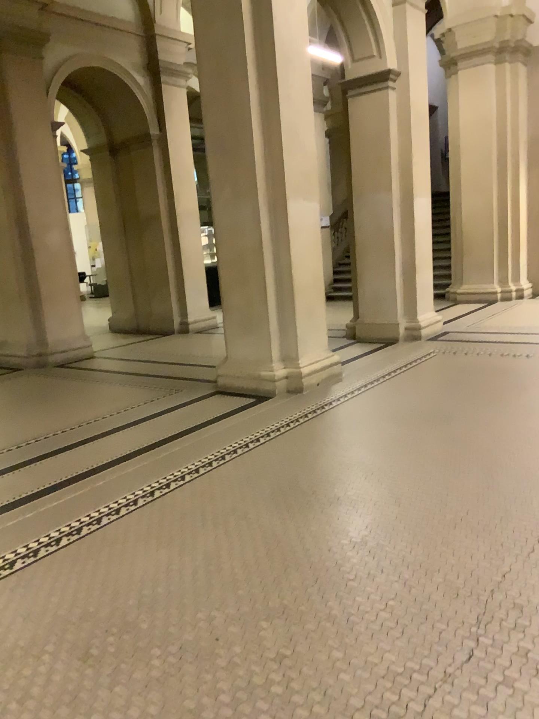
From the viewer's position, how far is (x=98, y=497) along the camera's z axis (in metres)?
3.50

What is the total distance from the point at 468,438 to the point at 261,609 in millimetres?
2172

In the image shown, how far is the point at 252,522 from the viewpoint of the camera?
3.02 m

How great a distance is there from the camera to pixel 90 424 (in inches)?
196

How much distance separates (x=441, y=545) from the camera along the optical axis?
8.65ft

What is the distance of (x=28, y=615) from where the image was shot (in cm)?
238

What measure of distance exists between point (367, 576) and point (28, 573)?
152 centimetres

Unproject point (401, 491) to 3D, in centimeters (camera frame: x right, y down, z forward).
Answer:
(72, 75, 322)

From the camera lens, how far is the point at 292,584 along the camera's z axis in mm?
2443

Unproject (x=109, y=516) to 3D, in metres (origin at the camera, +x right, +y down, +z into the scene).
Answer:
(-0.86, 0.89, 3.23)

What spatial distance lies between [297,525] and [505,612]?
1068 millimetres

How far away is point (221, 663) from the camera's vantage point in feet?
6.63

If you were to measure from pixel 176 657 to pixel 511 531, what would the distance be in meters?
1.57

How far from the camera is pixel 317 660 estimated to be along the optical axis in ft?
6.53

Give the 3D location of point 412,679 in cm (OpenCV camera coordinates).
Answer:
(45, 102, 187)

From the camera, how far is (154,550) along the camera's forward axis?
9.25ft
